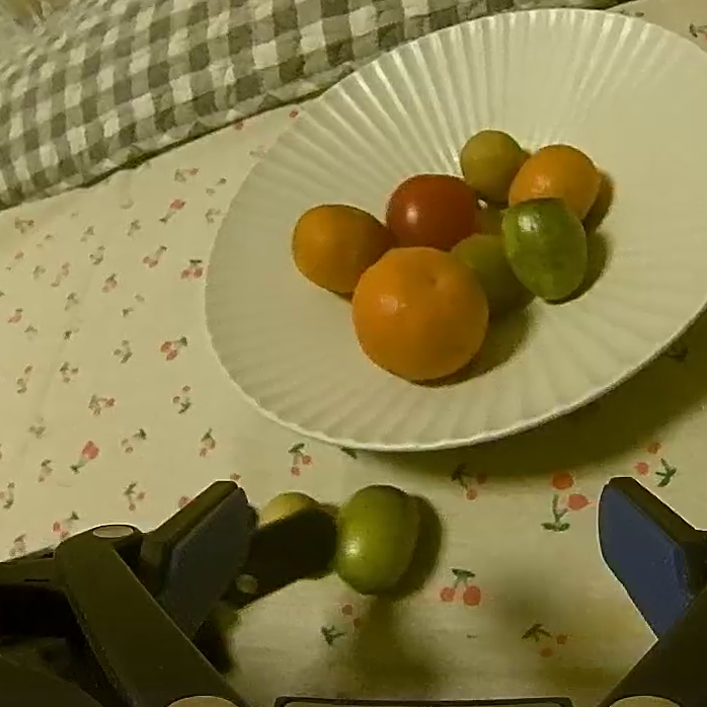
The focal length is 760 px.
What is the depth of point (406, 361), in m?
0.229
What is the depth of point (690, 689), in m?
0.060
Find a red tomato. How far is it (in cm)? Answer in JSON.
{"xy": [433, 209], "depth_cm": 27.5}
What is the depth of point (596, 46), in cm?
29.3
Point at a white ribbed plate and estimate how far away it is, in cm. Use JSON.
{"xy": [624, 89], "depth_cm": 28.2}
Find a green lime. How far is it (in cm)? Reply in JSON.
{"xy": [488, 162], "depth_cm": 28.9}
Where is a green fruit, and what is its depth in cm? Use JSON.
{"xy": [545, 240], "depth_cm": 23.7}
